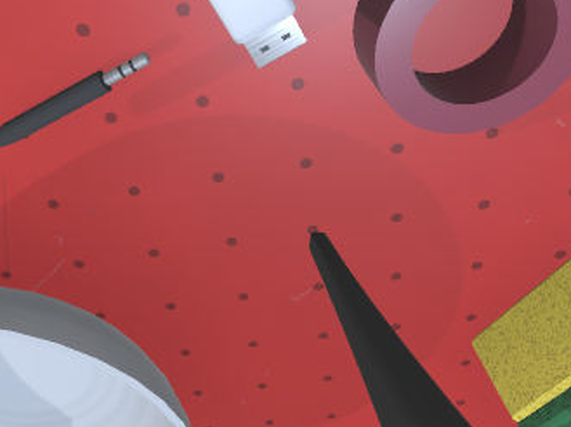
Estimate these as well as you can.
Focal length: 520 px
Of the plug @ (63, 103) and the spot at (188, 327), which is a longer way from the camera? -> spot at (188, 327)
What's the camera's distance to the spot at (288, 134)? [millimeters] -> 157
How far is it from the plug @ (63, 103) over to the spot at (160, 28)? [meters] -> 0.034
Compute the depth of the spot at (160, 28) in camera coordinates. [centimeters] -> 12.9
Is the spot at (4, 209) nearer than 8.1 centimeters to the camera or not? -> No.
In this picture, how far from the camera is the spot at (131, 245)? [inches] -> 6.9
